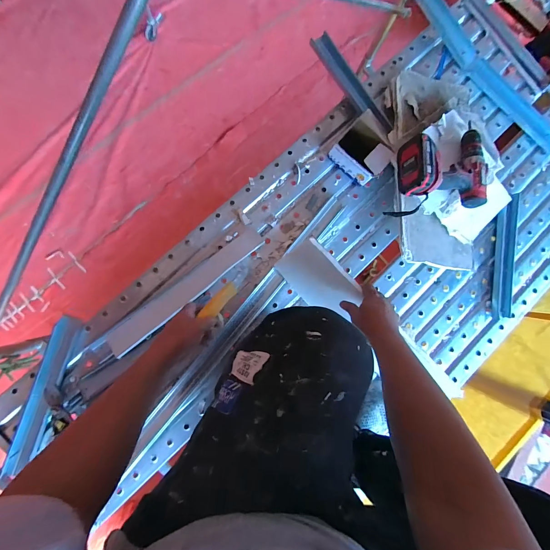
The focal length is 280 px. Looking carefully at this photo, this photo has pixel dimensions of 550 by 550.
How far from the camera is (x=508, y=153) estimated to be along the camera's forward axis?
820mm

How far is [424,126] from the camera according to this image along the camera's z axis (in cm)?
73.2

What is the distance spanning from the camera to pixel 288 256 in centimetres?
65.0

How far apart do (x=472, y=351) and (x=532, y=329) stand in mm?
990

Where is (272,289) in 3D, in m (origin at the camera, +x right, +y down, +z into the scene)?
(-0.008, 0.038, 0.709)

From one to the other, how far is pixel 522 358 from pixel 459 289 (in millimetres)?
908

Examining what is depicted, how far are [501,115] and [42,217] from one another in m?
1.205

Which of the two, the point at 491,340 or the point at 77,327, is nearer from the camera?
the point at 77,327

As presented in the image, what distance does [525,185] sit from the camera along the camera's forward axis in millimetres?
823

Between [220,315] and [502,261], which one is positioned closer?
[220,315]

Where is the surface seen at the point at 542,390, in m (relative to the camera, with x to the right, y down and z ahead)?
(1.114, 0.483, 1.159)

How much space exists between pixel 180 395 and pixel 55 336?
0.316 m

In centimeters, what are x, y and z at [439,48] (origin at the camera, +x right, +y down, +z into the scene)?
(47.6, -65.6, 80.5)

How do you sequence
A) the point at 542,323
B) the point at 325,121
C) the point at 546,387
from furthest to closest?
the point at 542,323 > the point at 546,387 > the point at 325,121

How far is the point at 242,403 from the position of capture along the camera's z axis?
302mm

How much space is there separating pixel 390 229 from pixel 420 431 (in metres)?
0.549

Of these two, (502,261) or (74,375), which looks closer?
(74,375)

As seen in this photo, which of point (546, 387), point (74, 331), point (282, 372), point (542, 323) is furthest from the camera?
point (542, 323)

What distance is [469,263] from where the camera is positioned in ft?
2.388

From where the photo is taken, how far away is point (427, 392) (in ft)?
1.198

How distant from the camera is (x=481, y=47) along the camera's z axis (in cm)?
83.2

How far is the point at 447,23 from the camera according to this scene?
77.5 centimetres

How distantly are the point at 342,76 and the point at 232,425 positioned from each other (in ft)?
2.793
